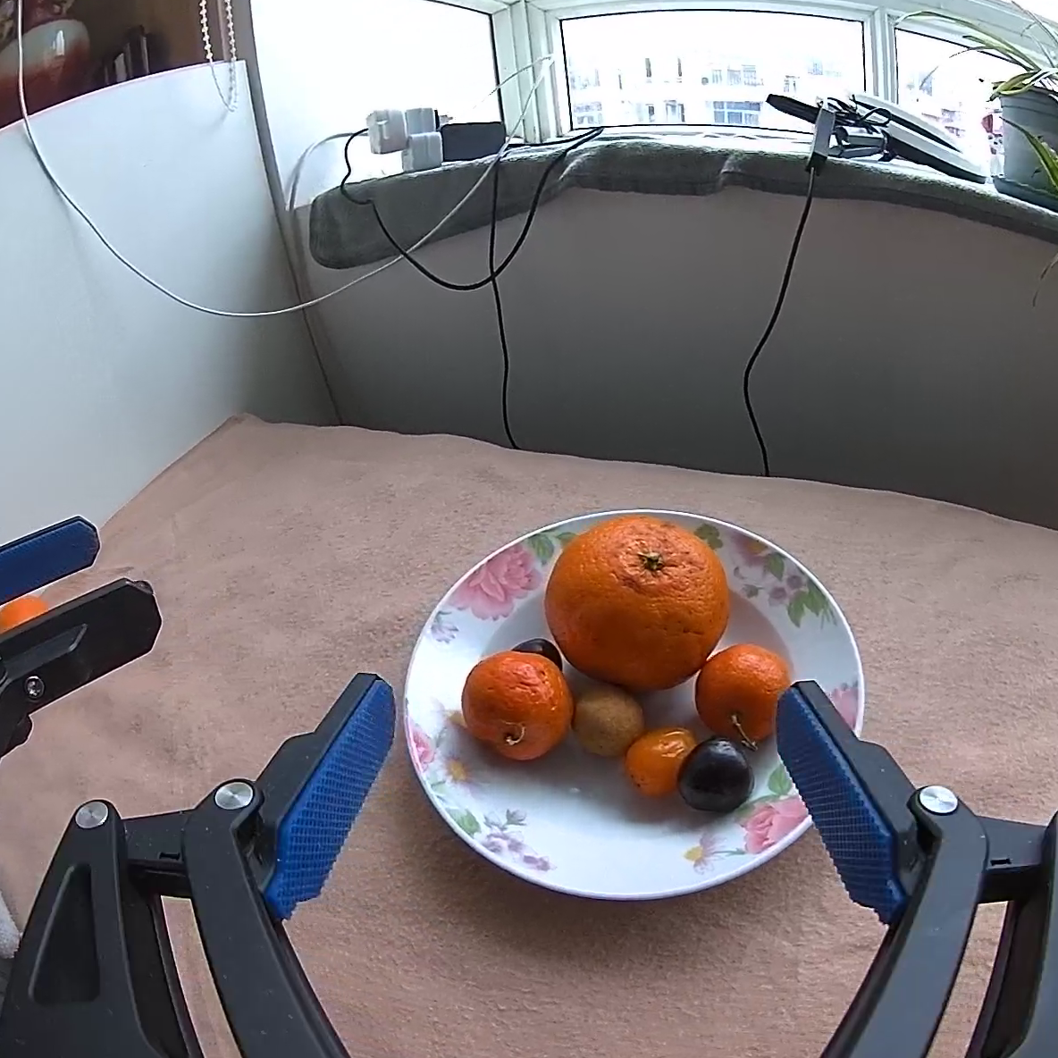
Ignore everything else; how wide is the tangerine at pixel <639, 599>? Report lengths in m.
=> 0.07 m
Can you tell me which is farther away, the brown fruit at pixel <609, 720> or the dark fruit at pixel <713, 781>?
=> the brown fruit
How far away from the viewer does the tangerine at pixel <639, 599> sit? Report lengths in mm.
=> 192 mm
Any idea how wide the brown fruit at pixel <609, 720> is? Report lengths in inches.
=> 1 in
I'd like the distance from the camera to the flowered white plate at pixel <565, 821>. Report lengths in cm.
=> 17 cm
